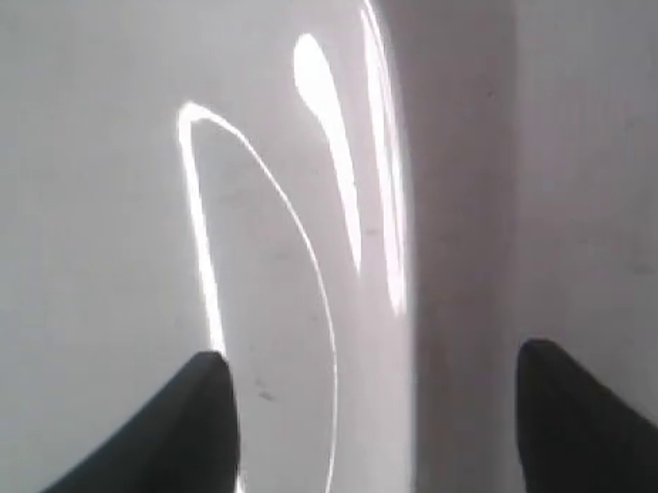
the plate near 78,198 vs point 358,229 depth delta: 3.5 cm.
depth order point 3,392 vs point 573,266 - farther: Point 3,392.
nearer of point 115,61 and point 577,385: Point 577,385.
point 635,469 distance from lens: 8.1 cm.
